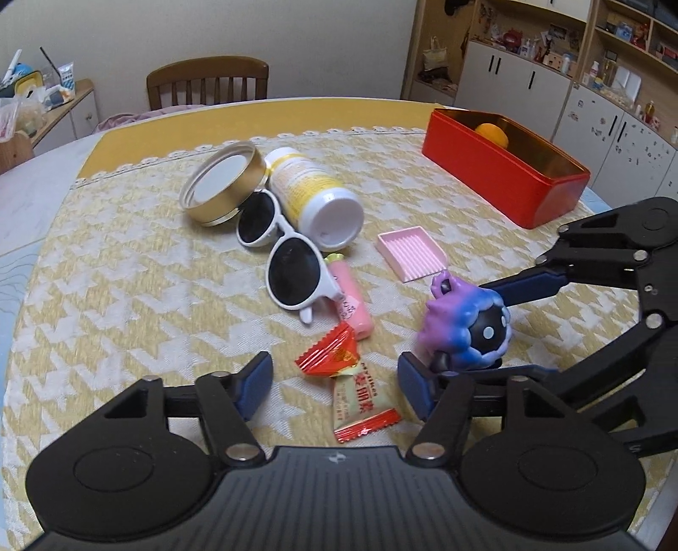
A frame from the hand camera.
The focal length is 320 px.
Next, the distance between the surface at x=521, y=317 and the surface at x=596, y=177. (in millimeters) Digits only.
Answer: 2030
i need the depth for the surface at x=177, y=115
(in millimeters) Digits only.
Answer: 421
How far is the surface at x=129, y=338 to the surface at x=385, y=269, in millimeters? Digits only.
Answer: 179
As seen in the photo, which lies farther from the camera: the surface at x=521, y=317 or the surface at x=535, y=96?
Answer: surface at x=535, y=96
Looking at this photo, what's the depth of the surface at x=110, y=142, in millimeters? Digits only.
Answer: 354
